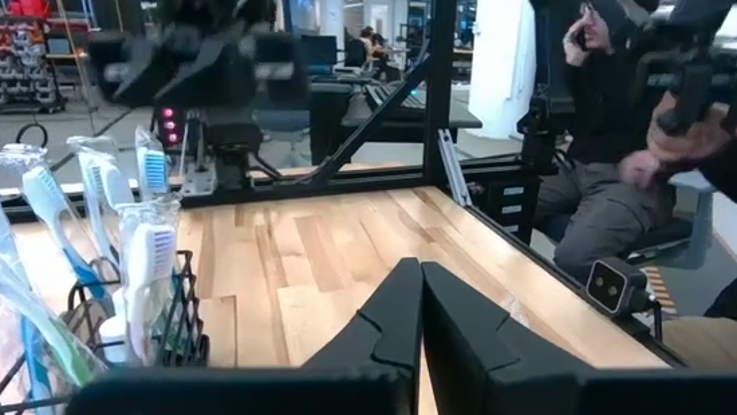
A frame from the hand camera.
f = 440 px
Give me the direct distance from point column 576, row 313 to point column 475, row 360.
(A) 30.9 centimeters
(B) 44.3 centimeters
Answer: B
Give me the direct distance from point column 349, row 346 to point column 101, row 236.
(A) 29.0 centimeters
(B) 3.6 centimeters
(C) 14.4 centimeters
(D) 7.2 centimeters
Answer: A
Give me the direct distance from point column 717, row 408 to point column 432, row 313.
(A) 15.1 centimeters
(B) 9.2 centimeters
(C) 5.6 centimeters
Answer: C
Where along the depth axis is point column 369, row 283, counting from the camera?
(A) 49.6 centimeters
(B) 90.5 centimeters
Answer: A
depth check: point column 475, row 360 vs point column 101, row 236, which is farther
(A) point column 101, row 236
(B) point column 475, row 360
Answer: A
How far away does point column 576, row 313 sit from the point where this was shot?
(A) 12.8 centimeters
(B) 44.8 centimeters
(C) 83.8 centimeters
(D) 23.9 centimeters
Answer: B
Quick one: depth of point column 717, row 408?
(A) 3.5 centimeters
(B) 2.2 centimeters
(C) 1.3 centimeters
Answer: A
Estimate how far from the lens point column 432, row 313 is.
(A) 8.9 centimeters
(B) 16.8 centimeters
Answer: A
